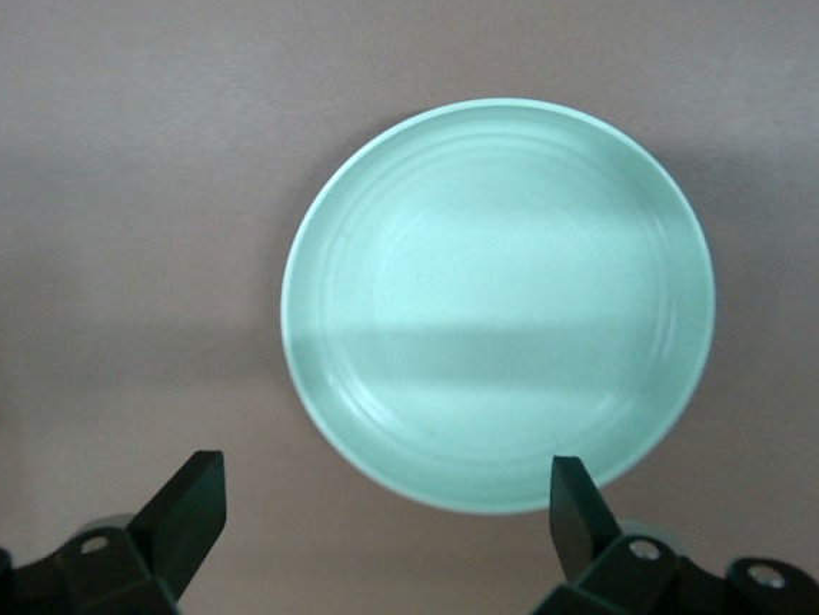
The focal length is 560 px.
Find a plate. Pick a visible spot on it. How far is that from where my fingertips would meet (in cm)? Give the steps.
Where the fingertips would meet: at (388, 487), depth ≈ 16.4 cm
Plate: at (499, 279), depth ≈ 27.6 cm
Ahead = object depth − fingertip depth = 27.6 − 16.4 = 11.2 cm
Right of the fingertips ≈ 4.8 cm
Down from the fingertips ≈ -6.1 cm
Distance = √(ahead² + right² + down²) = √(11.2² + 4.8² + (-6.1)²) = 13.6 cm
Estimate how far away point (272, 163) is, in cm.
26.7
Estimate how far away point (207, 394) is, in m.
0.296
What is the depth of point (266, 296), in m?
0.283
